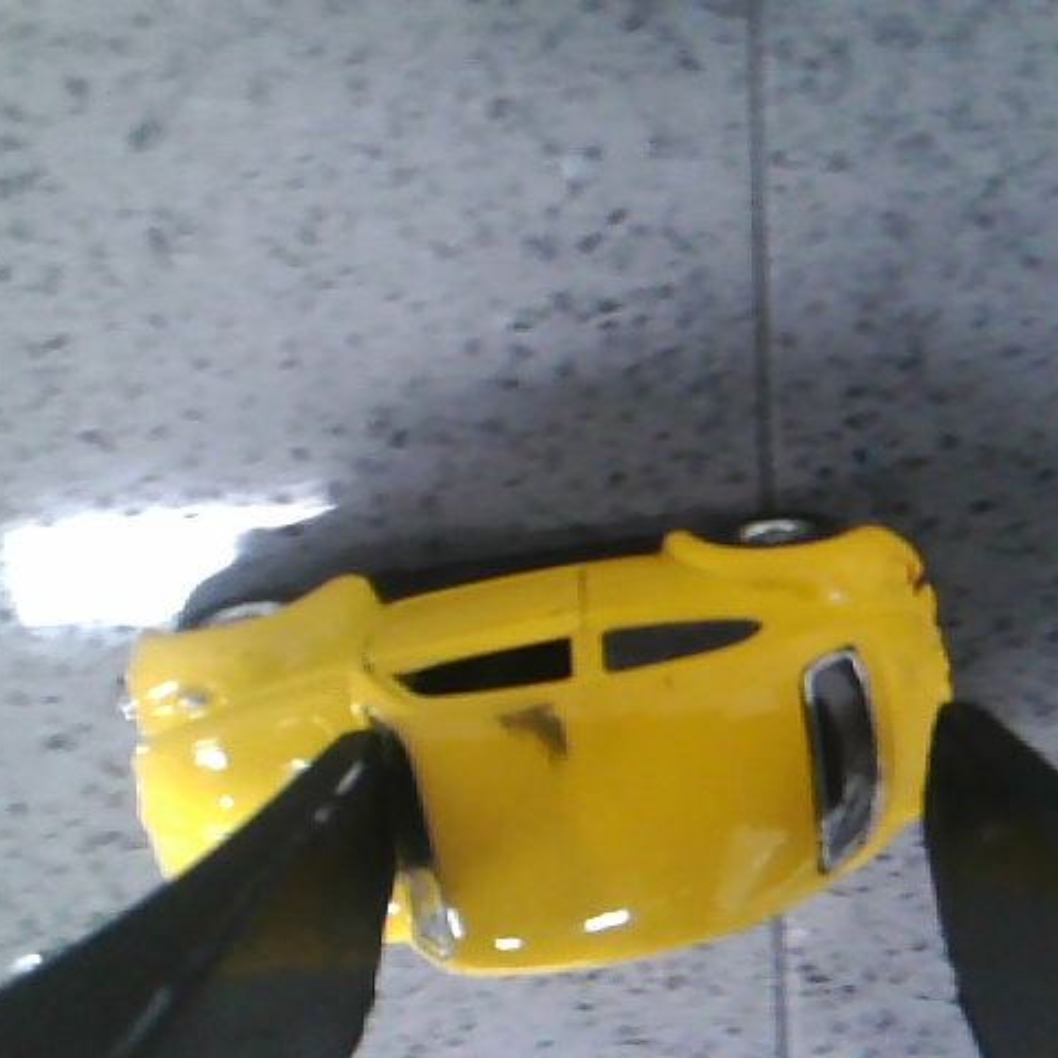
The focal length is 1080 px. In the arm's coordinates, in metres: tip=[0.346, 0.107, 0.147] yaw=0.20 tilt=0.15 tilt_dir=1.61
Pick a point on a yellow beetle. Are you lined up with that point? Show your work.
Yellow beetle: at (664, 739)
Spot straight below the gripper: (677, 801)
Offset right in the image ≈ 0.000 m
Offset up in the image ≈ 0.008 m
Image right, in the arm's axes = (cos(yaw), sin(yaw)) = (cos(0.20), sin(0.20)) = (0.980, 0.199)
Image up, in the arm's axes = (-sin(yaw), cos(yaw)) = (-0.199, 0.980)
Move = offset right × image right + offset up × image up = 0.000 × (0.980, 0.199) + 0.008 × (-0.199, 0.980) = (-0.002, 0.008) m
Target = tip + move = (0.346, 0.107) + (-0.002, 0.008) = (0.344, 0.115) m
Distance to move = √((-0.002)² + 0.008²) = 0.008 m
Lined up (within 0.02 m)? 0.008 < 0.02, so yes
